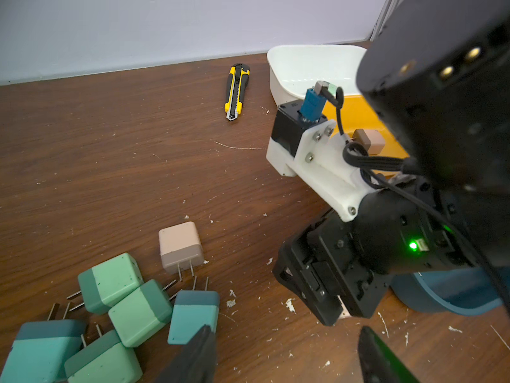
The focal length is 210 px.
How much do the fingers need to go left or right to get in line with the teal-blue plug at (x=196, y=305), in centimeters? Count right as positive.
-8.6
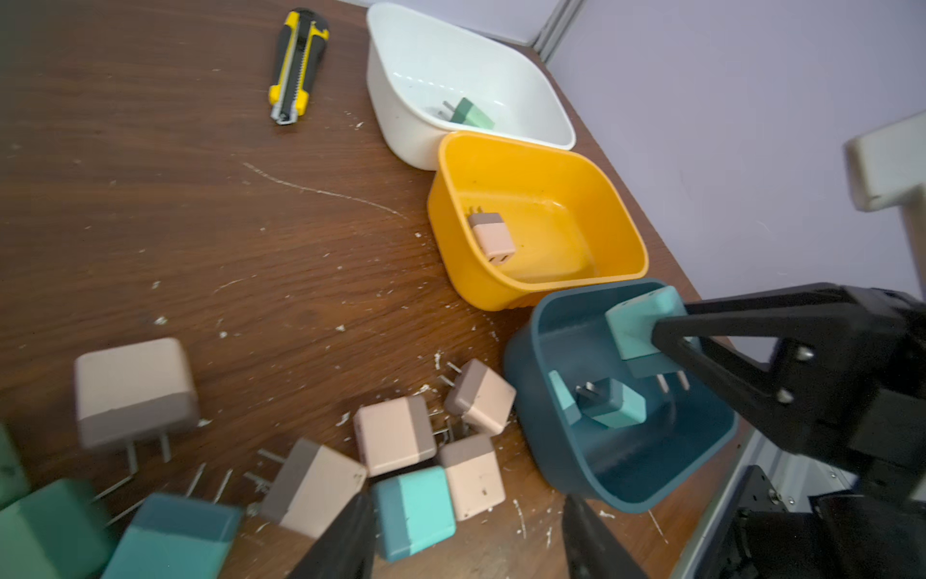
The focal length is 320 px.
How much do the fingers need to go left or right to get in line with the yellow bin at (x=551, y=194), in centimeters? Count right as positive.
+11.6
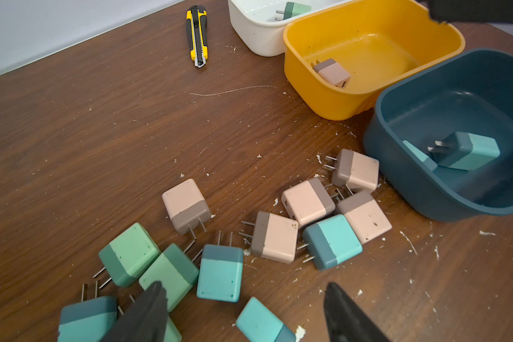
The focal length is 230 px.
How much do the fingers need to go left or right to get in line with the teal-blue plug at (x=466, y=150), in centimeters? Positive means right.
+25.8
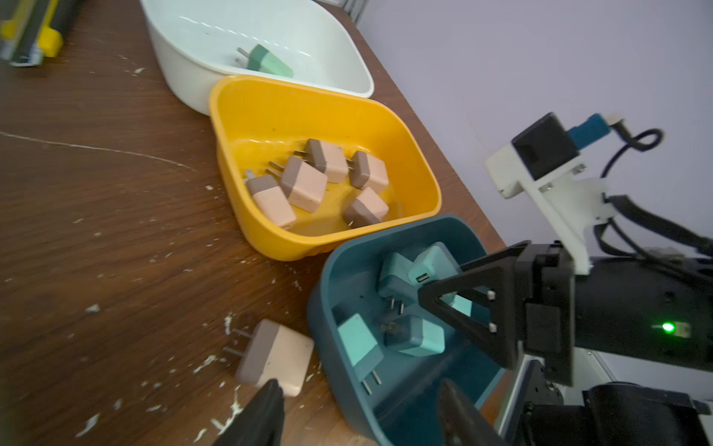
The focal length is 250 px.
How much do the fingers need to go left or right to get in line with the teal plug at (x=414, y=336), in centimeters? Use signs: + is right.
+5.3
